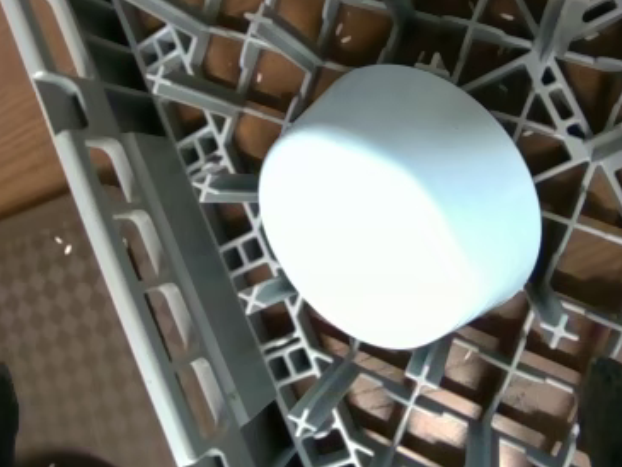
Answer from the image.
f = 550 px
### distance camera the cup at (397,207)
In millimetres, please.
188 millimetres

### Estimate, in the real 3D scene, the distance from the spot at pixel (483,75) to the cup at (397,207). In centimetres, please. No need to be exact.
12 centimetres

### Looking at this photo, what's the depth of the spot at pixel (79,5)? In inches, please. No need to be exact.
12 inches

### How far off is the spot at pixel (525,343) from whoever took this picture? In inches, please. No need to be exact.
11 inches

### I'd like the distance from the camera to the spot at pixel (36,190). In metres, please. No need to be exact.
0.38 metres

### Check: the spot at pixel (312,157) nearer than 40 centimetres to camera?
yes

